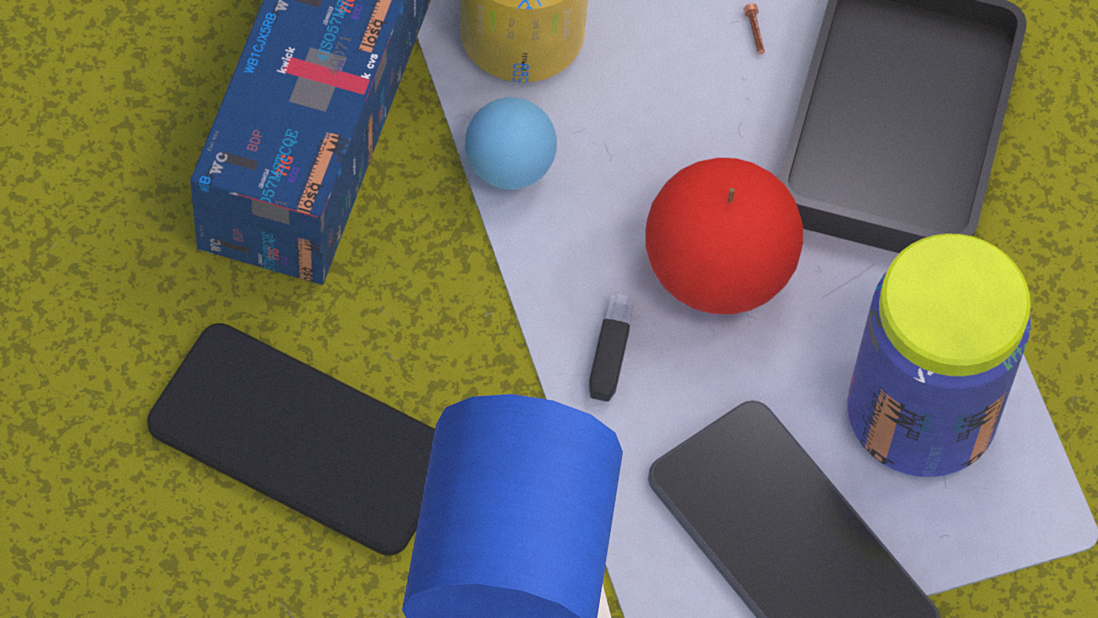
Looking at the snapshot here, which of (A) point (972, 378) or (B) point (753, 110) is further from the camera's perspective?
(B) point (753, 110)

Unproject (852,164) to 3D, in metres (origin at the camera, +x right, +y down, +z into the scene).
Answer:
(0.154, -0.073, 1.814)

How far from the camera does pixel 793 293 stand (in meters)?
1.781

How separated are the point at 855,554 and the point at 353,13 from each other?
36.2 centimetres

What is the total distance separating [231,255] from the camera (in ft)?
5.817

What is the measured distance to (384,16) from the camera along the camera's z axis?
1763 mm

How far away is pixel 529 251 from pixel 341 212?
0.097 metres

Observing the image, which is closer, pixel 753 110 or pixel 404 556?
pixel 404 556

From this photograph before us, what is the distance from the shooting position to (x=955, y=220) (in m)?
1.801

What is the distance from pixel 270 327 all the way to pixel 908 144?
338 millimetres

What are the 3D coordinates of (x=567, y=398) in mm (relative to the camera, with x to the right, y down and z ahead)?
(9, 44, 1749)

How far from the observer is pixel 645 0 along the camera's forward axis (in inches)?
73.14

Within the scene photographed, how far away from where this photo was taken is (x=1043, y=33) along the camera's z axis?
6.105ft

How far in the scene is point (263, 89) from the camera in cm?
174.1

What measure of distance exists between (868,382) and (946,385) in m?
0.055

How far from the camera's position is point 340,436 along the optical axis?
172.8cm
